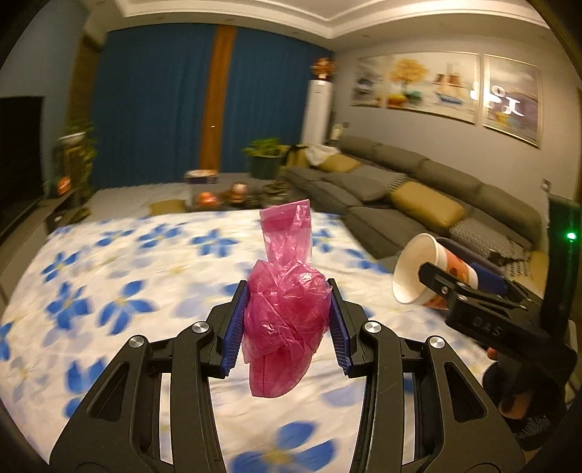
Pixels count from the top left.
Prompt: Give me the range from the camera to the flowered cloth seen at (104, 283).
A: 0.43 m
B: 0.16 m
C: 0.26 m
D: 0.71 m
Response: C

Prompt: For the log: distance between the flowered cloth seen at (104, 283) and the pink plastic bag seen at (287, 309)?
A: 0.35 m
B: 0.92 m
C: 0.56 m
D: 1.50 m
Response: A

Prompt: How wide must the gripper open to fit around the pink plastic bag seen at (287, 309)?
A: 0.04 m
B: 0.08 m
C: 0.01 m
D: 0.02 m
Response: A

